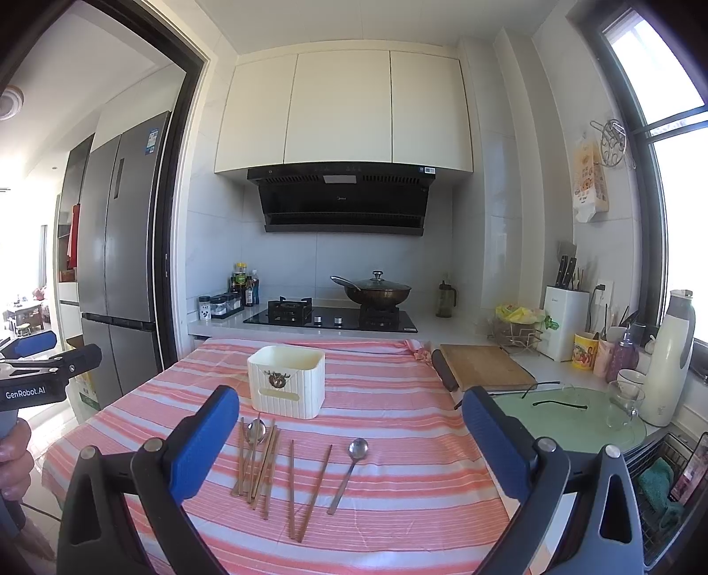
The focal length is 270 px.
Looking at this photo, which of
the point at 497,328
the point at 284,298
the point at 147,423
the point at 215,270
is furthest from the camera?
the point at 284,298

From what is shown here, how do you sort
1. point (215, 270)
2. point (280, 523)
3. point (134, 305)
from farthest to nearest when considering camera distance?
point (215, 270) > point (134, 305) > point (280, 523)

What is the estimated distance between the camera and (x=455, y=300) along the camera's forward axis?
1.349 metres

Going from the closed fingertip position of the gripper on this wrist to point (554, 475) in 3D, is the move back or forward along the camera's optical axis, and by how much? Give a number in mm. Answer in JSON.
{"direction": "back", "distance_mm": 79}

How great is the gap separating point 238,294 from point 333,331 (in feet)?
2.073

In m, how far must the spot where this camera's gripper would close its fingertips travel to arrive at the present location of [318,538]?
0.302

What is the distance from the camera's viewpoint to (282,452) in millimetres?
439

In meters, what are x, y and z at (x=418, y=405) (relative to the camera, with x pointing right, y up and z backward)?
(0.168, -0.241, -0.613)

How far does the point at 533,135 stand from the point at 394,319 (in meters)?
1.029

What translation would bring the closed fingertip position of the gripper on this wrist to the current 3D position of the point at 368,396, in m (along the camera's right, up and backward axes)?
(0.048, -0.196, -0.538)

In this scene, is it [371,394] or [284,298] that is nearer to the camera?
[371,394]

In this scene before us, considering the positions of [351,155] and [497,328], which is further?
[351,155]

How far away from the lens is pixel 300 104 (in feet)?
3.400

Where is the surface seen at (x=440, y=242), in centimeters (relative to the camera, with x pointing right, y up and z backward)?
(52.2, 36.4, -146.3)

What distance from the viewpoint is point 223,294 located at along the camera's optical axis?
1259 mm

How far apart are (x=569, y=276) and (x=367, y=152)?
3.129 feet

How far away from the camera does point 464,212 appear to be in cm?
121.7

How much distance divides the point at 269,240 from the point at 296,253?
183mm

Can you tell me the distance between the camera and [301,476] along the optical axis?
15.10 inches

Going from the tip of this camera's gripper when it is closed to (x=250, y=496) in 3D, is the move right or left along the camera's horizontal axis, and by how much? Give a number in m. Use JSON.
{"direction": "left", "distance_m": 0.151}

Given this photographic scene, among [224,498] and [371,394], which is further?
[371,394]

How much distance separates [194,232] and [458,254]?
4.236 ft

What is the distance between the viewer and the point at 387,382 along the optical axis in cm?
74.5

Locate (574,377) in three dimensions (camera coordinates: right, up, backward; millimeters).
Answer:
(678, -215, -590)

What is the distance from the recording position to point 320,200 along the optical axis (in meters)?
1.320

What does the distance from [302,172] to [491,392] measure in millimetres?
1125

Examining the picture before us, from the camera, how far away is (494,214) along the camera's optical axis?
95.7 cm
